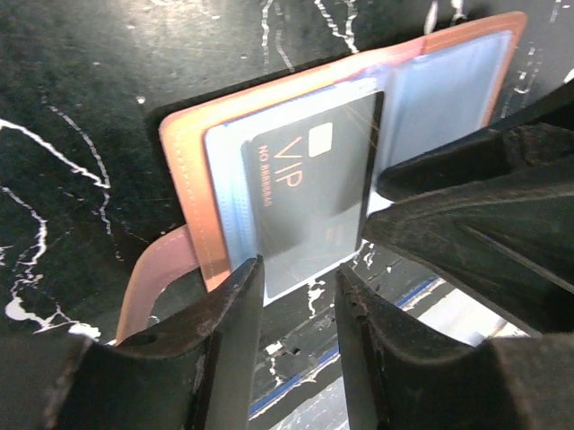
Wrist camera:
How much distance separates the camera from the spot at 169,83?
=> 10.3cm
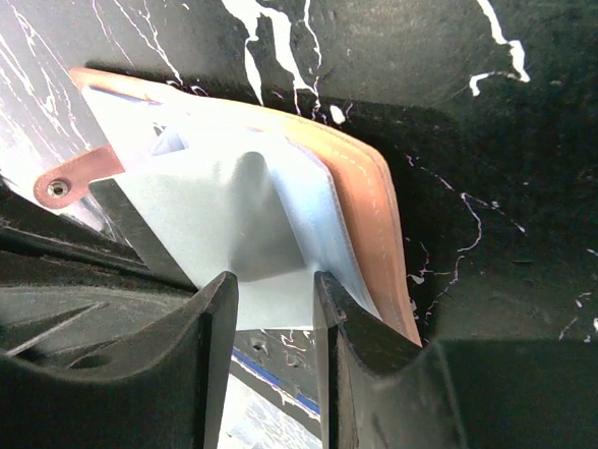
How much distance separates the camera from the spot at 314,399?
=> 27.0cm
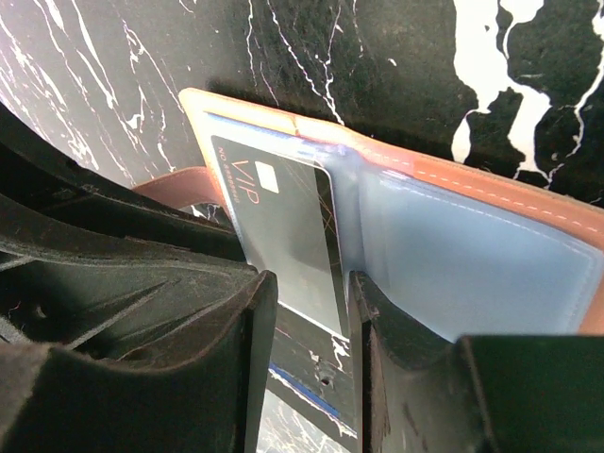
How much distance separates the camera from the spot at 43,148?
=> 16.2cm
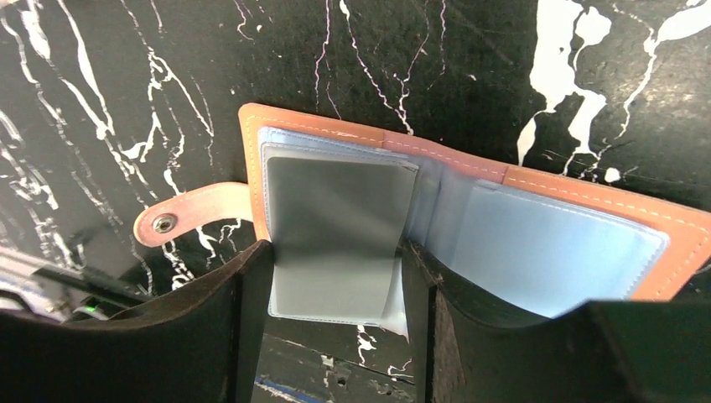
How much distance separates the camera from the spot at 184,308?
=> 7.7cm
